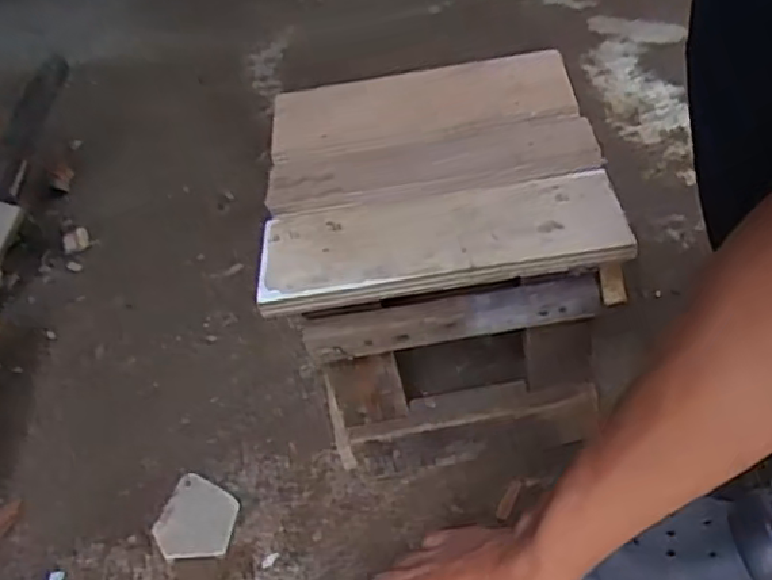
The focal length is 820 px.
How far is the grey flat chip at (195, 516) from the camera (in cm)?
76.7
